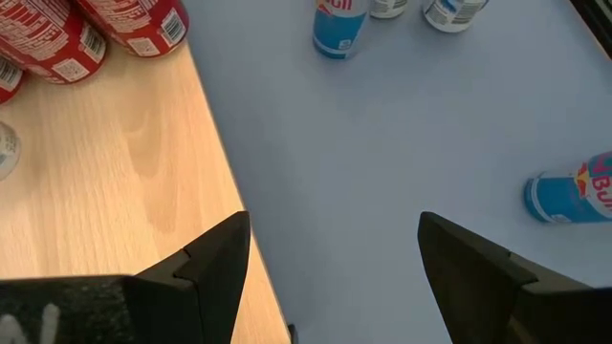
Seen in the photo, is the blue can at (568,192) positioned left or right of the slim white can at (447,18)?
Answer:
right
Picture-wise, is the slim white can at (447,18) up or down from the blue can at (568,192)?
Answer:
up
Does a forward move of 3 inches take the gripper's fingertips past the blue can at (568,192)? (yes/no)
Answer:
no
